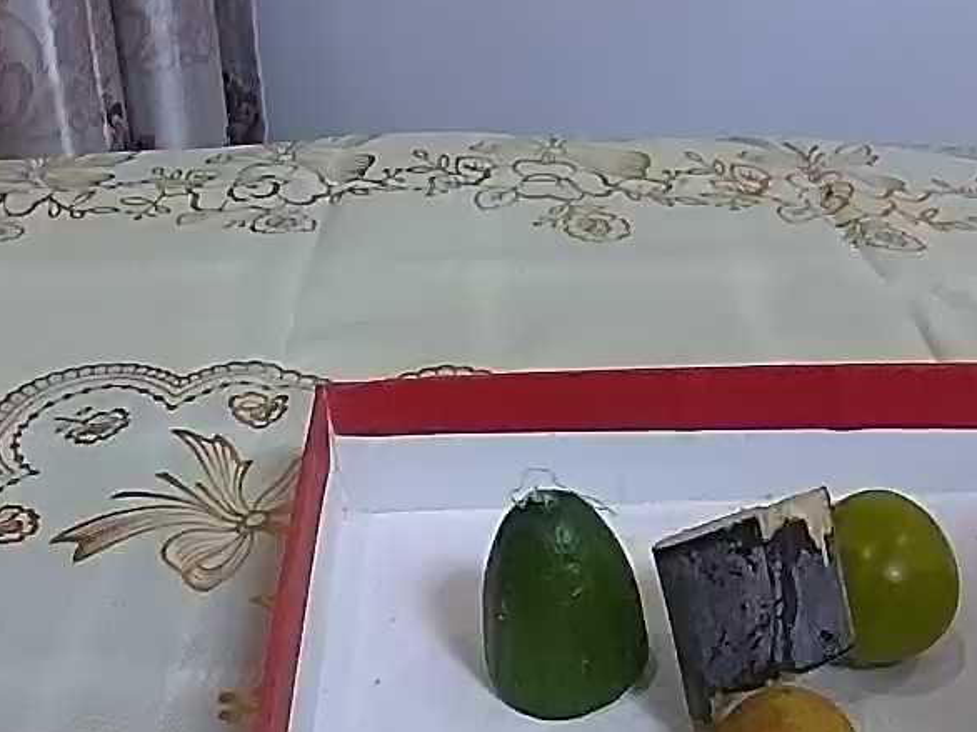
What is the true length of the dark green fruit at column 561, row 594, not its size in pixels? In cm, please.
4.4 centimetres

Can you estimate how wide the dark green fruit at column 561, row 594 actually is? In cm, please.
3.0 centimetres

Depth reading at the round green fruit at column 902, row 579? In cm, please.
22.7 centimetres

